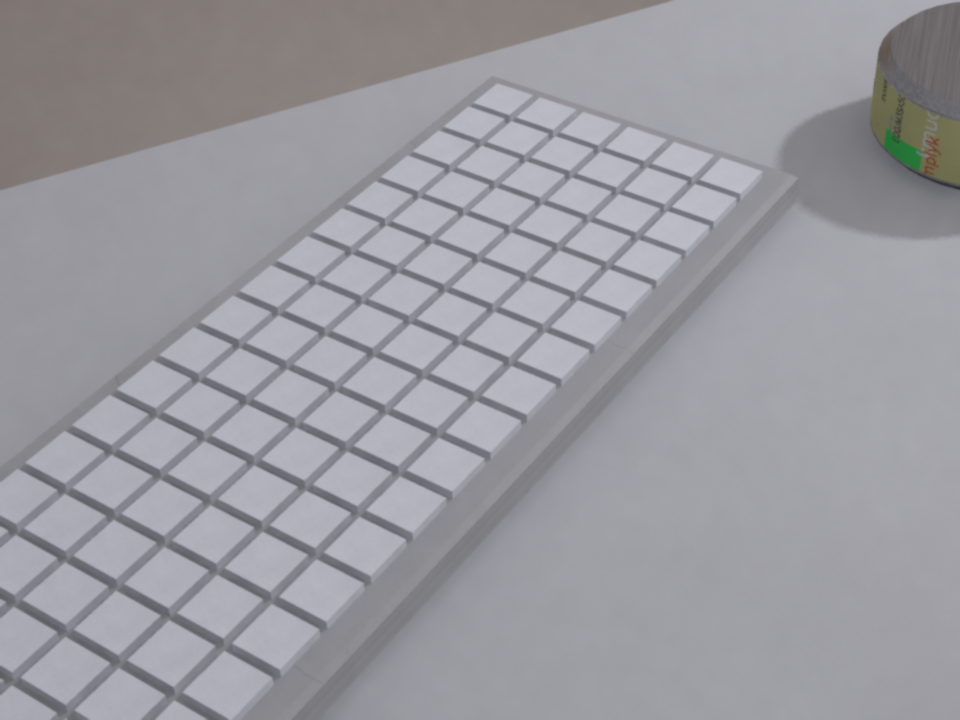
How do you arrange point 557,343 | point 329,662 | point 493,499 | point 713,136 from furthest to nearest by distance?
1. point 713,136
2. point 557,343
3. point 493,499
4. point 329,662

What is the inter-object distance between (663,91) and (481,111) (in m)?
0.082

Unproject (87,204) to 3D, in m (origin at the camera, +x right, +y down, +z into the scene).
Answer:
(-0.142, -0.056, 0.630)

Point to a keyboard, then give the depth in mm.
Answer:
(356, 413), 513 mm

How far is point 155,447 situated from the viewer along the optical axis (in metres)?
0.505

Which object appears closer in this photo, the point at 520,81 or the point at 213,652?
the point at 213,652

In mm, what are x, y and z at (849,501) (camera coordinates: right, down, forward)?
(107, 41, 503)

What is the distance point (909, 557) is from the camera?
48.5 centimetres

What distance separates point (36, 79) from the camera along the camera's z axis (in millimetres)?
2526

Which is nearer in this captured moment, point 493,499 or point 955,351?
point 493,499

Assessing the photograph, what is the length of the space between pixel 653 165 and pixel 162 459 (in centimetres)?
21.0

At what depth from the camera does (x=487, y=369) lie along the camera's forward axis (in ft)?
1.728

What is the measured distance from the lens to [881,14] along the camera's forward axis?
0.716m

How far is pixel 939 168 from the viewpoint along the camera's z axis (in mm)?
613

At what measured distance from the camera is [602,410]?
53.3cm

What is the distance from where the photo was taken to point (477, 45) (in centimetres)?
255.9

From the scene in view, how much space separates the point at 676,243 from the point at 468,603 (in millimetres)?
157

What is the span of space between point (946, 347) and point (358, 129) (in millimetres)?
239
